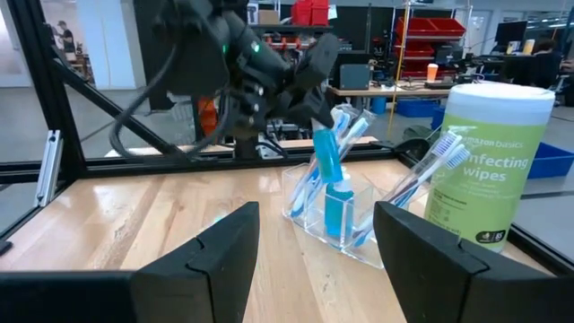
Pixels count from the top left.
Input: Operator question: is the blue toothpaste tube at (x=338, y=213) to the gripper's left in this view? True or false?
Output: False.
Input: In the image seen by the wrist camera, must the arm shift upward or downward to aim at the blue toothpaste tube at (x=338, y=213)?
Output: Down.
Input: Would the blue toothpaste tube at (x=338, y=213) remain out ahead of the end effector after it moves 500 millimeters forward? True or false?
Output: False.
